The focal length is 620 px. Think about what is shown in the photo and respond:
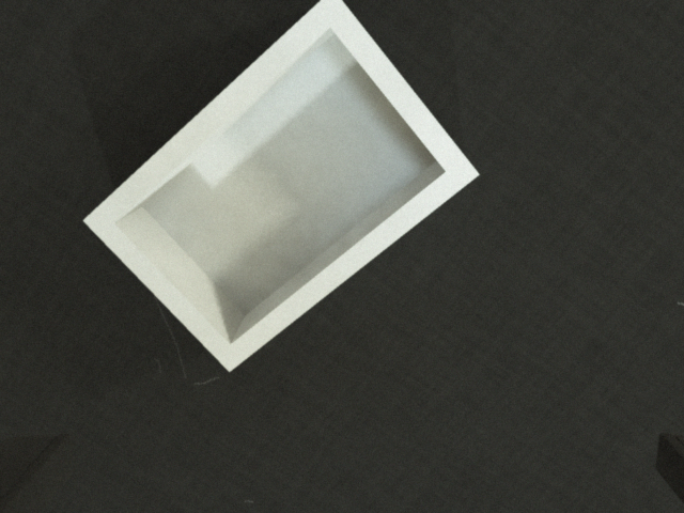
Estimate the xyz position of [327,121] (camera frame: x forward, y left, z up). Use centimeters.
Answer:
(20.0, 0.5, 4.4)

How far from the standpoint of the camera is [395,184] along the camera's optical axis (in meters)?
0.205

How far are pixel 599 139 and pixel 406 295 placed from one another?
0.082 m

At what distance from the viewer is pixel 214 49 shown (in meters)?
0.198

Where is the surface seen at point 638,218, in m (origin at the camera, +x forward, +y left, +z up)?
(0.208, -0.099, 0.013)

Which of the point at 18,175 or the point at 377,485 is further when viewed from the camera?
the point at 377,485

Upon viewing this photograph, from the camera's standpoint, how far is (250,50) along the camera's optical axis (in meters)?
0.197

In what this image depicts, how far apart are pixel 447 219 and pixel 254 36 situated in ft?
0.283

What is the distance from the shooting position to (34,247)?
21.9 cm

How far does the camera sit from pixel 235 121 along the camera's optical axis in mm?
198

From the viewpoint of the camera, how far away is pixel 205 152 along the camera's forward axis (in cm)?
20.4

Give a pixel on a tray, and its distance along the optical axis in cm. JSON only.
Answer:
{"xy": [282, 186], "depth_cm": 20.6}

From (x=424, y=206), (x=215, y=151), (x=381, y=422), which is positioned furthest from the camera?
(x=381, y=422)

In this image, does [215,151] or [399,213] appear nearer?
[399,213]

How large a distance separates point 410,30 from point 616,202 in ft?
0.290

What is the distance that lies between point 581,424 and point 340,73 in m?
0.154

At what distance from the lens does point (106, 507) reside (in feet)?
0.818

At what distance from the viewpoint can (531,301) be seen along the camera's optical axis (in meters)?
0.218
